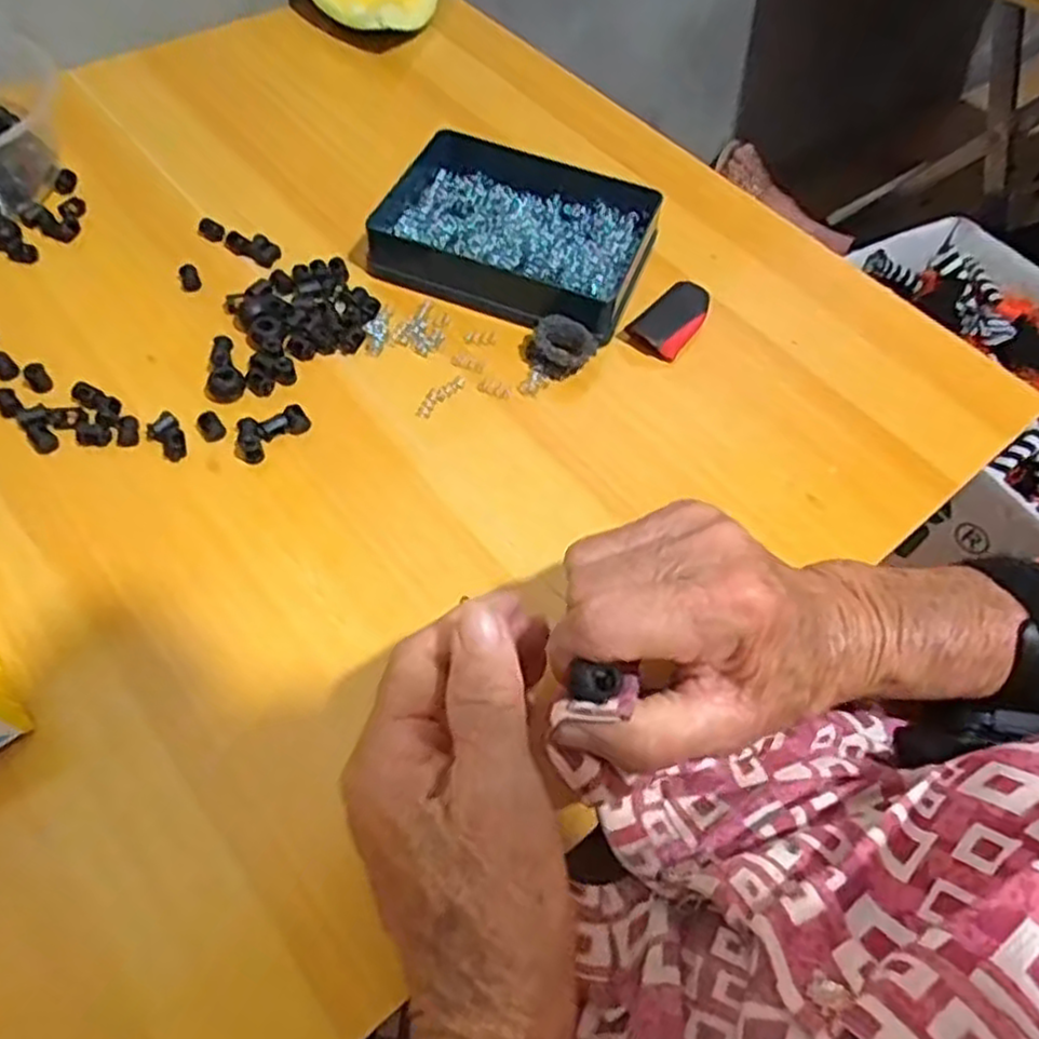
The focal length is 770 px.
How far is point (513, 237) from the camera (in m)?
0.433
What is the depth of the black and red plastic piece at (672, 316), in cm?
43.2
